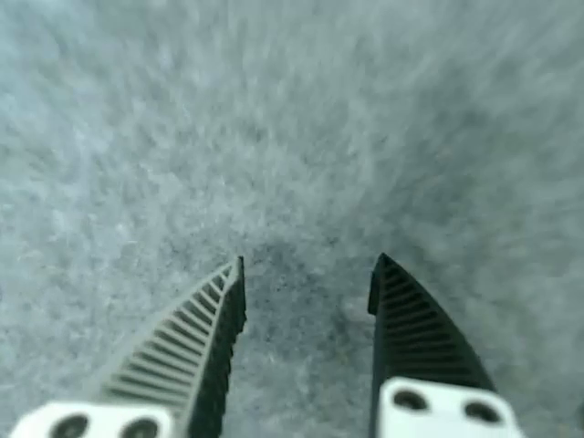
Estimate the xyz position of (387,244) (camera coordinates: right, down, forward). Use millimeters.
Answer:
(34, 9, 136)

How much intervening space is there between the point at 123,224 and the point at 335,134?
0.07m

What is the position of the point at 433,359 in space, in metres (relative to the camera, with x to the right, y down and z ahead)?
(0.028, 0.027, 0.077)

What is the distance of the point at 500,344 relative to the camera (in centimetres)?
13.9

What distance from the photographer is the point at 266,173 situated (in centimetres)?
13.1

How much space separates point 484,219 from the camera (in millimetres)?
137

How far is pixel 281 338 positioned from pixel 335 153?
6.2cm

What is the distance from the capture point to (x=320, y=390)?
139 millimetres

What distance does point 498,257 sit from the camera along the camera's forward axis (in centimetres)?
13.7

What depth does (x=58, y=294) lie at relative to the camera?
0.13m

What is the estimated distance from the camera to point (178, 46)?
0.406ft

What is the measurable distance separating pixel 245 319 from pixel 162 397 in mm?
50

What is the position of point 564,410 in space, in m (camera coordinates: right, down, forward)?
(0.097, 0.067, 0.143)

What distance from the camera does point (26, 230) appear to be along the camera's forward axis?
0.12 metres

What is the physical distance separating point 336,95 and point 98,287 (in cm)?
9.4

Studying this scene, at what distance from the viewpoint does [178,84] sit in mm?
125

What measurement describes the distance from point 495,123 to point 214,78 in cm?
8.9

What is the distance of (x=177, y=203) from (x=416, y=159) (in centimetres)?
7.7
